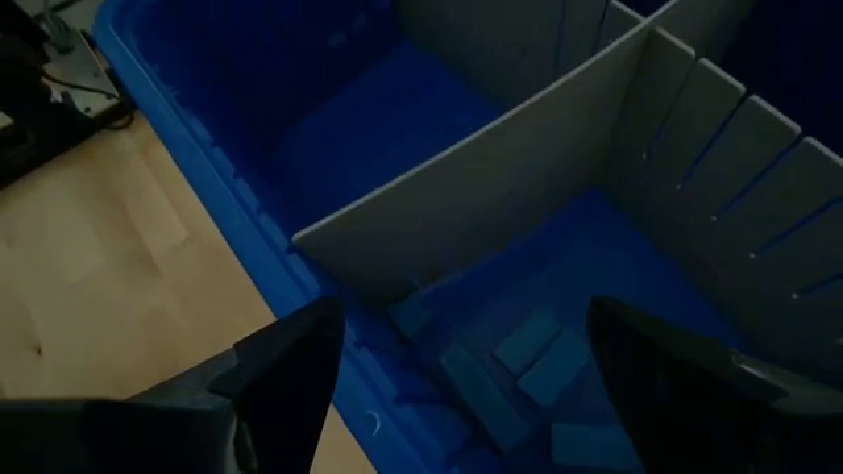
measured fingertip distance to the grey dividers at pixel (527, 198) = 9.6 inches.
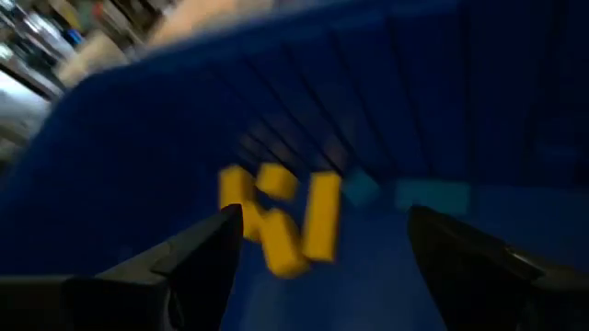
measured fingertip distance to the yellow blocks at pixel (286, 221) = 8.5 inches.
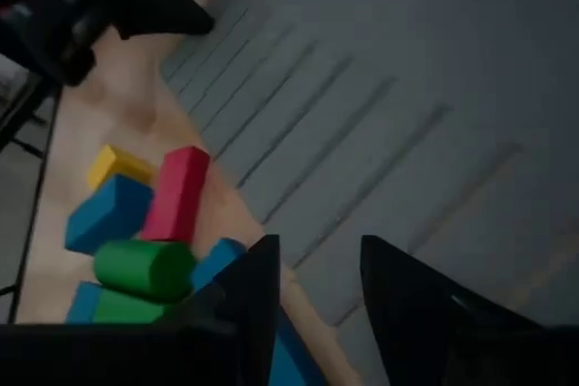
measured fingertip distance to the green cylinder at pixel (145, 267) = 4.9 inches.
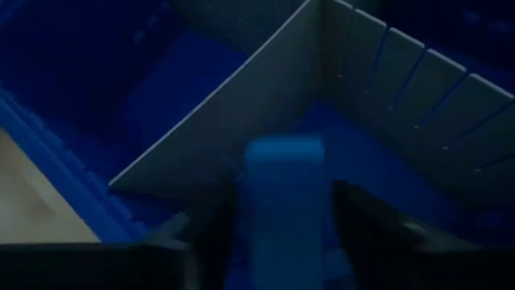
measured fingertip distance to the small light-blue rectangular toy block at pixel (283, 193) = 0.2 inches.
